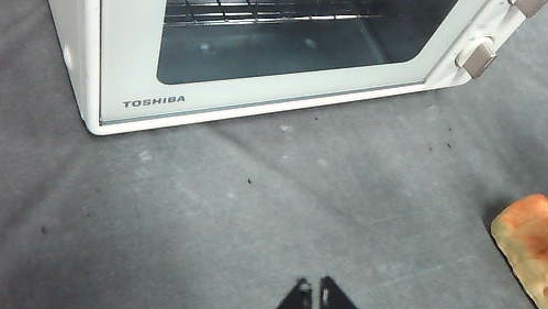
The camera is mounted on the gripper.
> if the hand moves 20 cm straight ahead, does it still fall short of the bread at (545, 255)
yes
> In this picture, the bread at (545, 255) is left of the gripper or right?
Right, that's it.
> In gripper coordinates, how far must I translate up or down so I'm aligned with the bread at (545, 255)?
Move 13.6 cm down.
